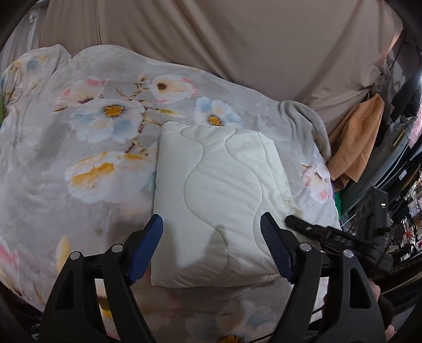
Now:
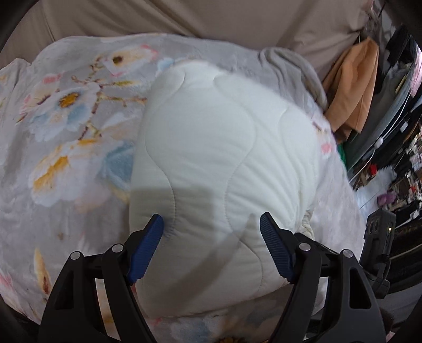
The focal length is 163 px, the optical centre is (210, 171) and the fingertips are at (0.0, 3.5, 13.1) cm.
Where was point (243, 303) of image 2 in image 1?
[246, 306]
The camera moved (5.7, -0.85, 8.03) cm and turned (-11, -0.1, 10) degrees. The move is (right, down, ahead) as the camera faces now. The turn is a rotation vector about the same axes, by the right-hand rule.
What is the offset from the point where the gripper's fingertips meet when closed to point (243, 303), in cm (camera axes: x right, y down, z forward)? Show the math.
Same point in image 1: (246, 306)
Lens distortion: too large to triangulate
Depth ≈ 18.2 cm
Right of the camera ≈ 4.9 cm
Down from the camera ≈ 19.7 cm
From the fingertips = (right, down, depth) − fingertips = (4.9, 19.7, 18.2) − (0.0, 3.5, 13.1) = (4.9, 16.2, 5.1) cm
Is that point where the fingertips would close? no
